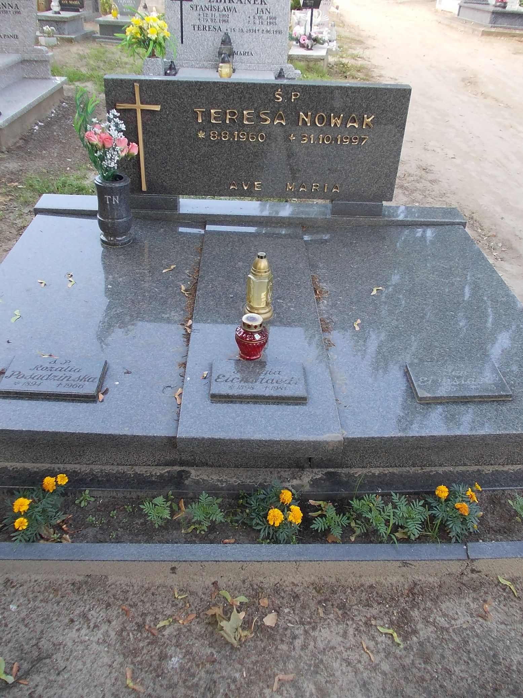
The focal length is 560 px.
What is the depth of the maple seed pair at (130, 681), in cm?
127.1
